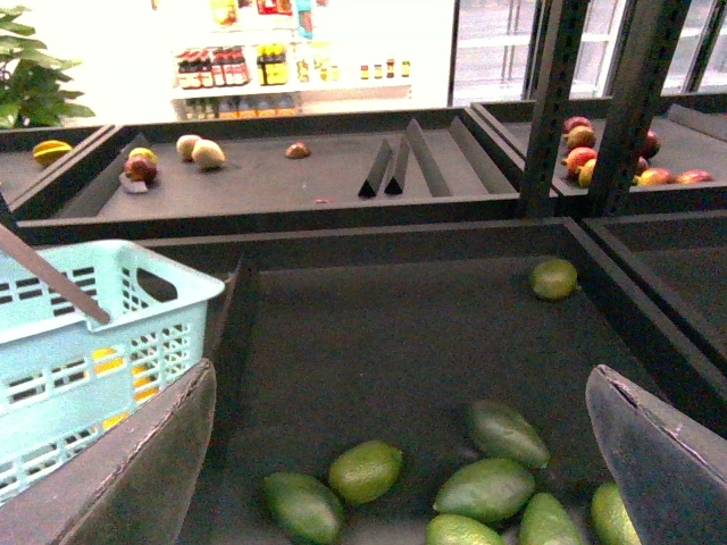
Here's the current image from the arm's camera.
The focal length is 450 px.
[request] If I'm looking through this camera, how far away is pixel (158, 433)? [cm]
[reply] The depth is 7.6 cm.
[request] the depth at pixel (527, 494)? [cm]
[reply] 45.5 cm.
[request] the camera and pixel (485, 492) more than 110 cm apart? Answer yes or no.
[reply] No
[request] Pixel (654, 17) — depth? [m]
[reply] Estimated at 0.698 m.
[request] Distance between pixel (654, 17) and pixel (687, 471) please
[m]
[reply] roughly 0.862 m
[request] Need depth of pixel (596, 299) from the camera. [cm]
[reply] 77.0 cm, roughly.
